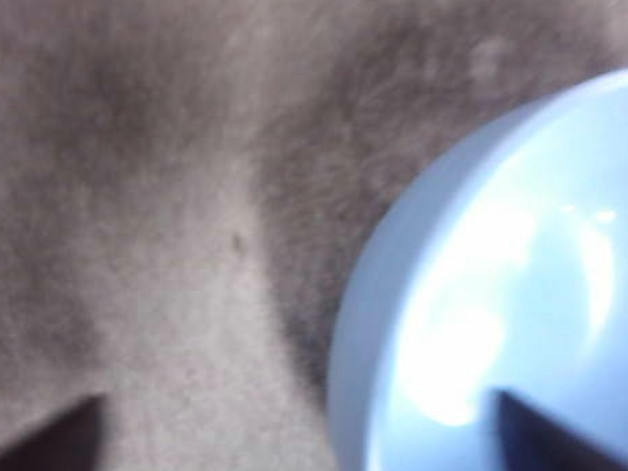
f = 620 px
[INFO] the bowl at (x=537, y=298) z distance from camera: 7 inches.
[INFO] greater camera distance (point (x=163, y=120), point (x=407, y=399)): Point (x=407, y=399).
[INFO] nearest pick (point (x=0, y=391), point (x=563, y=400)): Point (x=0, y=391).
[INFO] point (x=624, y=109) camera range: 6 inches.
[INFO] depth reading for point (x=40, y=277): 5 inches.
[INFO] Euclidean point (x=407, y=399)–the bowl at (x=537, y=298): 2 inches.
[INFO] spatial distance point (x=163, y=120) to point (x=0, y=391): 3 inches.
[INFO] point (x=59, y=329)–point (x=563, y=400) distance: 5 inches.
